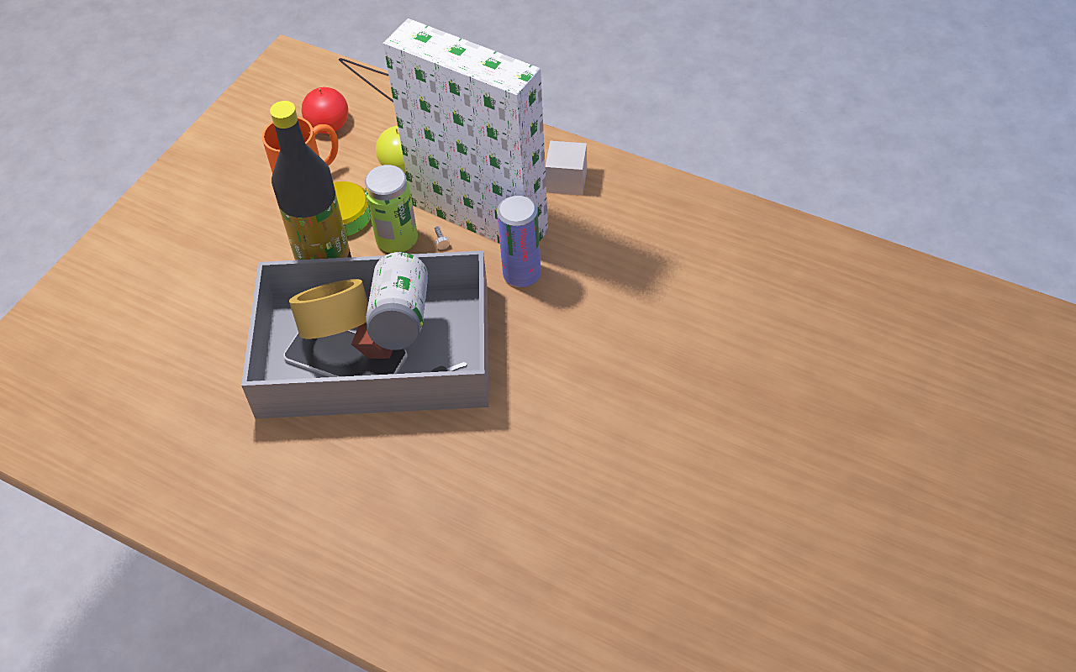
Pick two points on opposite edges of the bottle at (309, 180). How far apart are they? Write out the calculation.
Actual size ≈ 7.4 cm
Edges: (273, 189), (330, 175)
Apparent size = √((330 − 273)² + (189 − 175)²) = 59 px
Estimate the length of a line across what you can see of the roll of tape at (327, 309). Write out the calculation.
Actual size ≈ 9.4 cm
Edges: (295, 319), (367, 298)
Apparent size = √((367 − 295)² + (319 − 298)²) = 75 px
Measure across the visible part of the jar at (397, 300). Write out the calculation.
Actual size ≈ 6.6 cm
Edges: (370, 297), (423, 304)
Apparent size = √((423 − 370)² + (304 − 297)²) = 53 px
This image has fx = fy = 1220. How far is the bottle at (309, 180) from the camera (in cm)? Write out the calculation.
Depth = focal length × actual size ÷ apparent size = 1220 × 7.4 ÷ 59 = 153.0 cm
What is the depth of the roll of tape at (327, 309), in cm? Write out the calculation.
Depth = focal length × actual size ÷ apparent size = 1220 × 9.4 ÷ 75 = 152.9 cm
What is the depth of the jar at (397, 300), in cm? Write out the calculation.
Depth = focal length × actual size ÷ apparent size = 1220 × 6.6 ÷ 53 = 151.9 cm
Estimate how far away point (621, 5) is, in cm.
340.8
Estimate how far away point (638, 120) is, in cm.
312.7
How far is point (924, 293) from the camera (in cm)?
163.9
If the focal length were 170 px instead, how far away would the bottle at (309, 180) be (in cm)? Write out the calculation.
Depth = focal length × actual size ÷ apparent size = 170 × 7.4 ÷ 59 = 21.3 cm
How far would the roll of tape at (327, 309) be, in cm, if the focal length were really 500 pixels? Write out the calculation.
Depth = focal length × actual size ÷ apparent size = 500 × 9.4 ÷ 75 = 62.7 cm
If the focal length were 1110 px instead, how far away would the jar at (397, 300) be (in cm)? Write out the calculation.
Depth = focal length × actual size ÷ apparent size = 1110 × 6.6 ÷ 53 = 138.2 cm
